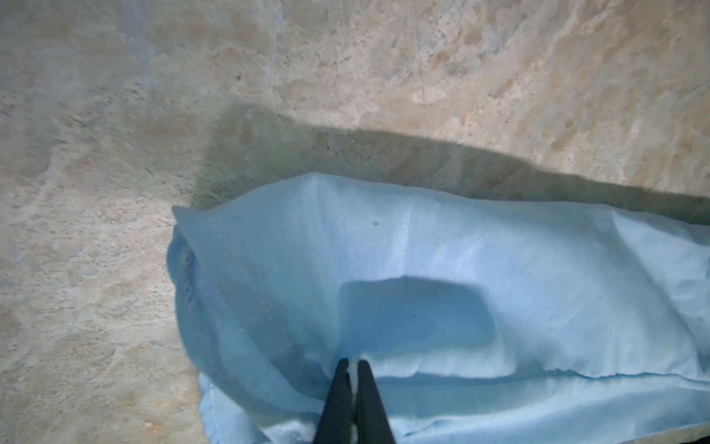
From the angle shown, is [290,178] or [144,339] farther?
[144,339]

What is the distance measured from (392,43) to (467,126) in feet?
0.18

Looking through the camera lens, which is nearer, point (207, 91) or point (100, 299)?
point (207, 91)

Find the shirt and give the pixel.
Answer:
(460, 250)

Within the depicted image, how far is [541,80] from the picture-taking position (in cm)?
12.9

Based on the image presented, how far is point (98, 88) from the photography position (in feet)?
0.32

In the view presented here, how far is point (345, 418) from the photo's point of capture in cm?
6.6

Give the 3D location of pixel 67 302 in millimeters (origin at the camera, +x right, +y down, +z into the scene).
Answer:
(-142, 35, 124)

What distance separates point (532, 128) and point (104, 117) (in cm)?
20.5

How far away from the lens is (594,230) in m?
0.15

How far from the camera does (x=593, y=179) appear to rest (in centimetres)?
15.7

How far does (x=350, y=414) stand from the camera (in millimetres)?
67

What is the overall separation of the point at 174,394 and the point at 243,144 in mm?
154

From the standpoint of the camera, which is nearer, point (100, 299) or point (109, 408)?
point (100, 299)

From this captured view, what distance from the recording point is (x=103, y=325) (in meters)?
0.13

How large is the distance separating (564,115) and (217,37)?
0.582 ft

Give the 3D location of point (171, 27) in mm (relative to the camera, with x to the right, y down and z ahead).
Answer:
(-68, -72, 95)

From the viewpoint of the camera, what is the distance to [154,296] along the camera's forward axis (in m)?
0.13
